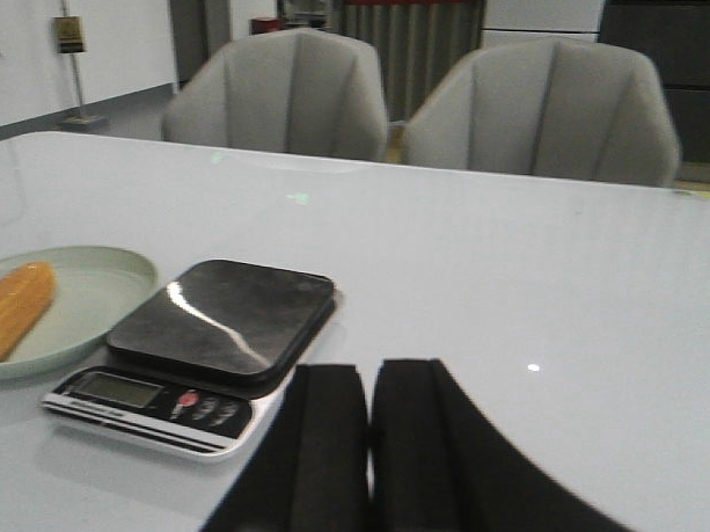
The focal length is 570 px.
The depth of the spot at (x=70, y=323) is 48.1 centimetres.
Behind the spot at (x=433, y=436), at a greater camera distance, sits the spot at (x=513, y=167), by 102.6 centimetres.
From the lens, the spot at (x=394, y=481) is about 8.0 centimetres away.
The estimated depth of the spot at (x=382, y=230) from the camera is 66.9 centimetres.
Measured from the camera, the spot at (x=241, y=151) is 97.3 centimetres away.
